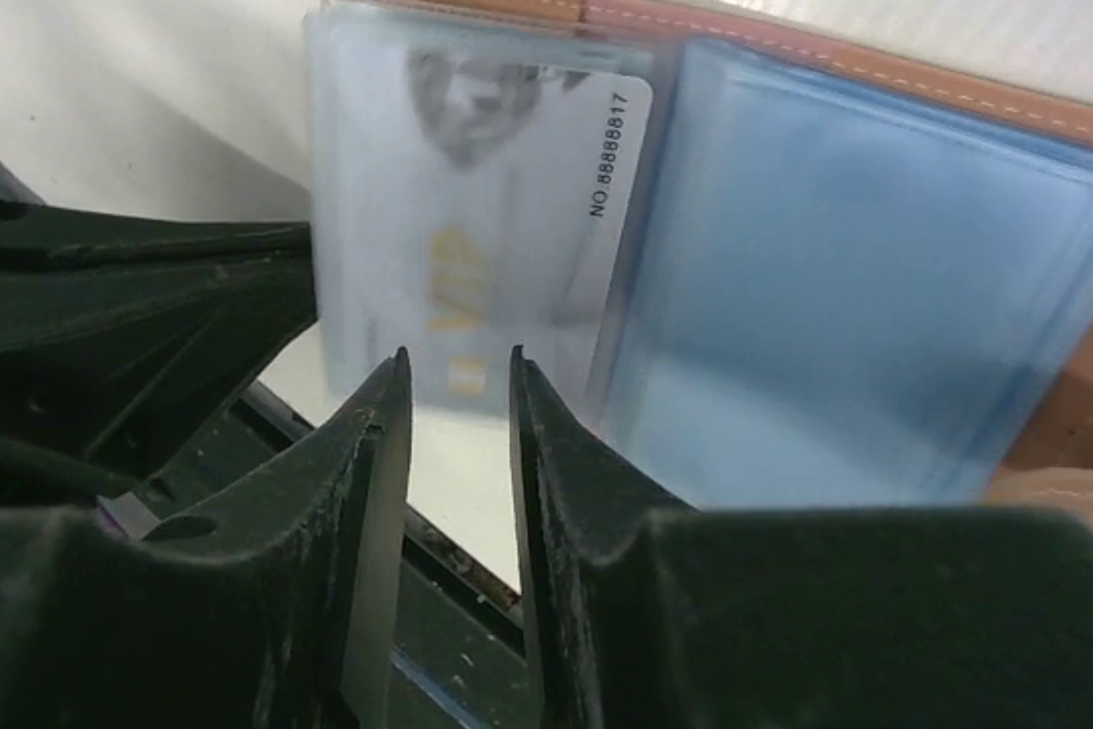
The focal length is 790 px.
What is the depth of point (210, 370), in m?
0.197
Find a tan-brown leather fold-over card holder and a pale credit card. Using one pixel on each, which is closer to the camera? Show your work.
Tan-brown leather fold-over card holder: pixel (1074, 428), depth ≈ 12.1 cm
Pale credit card: pixel (488, 168), depth ≈ 14.4 cm
Comparison: 12.1 < 14.4
Closer: tan-brown leather fold-over card holder
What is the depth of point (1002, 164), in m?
0.112
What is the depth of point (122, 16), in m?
0.226
